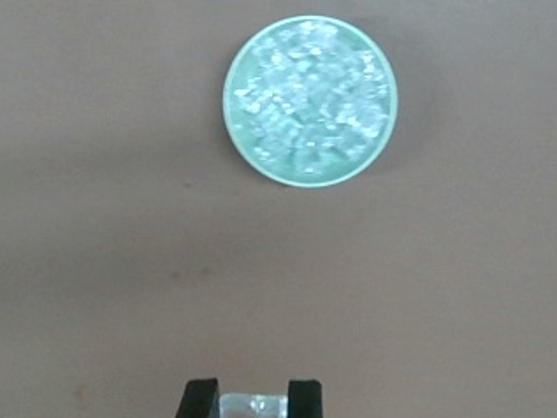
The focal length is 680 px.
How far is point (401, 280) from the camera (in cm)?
61.2
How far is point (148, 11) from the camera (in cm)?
57.4
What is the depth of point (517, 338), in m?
0.620
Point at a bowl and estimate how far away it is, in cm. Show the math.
Pixel: (232, 104)
Edge pixels: (222, 101), (397, 101)
Size in pixels = 397 − 222 = 175 px
Actual size ≈ 13.8 cm
Distance from the camera = focal length × actual size ÷ size in pixels = 680 × 13.8 ÷ 175 = 53.6 cm
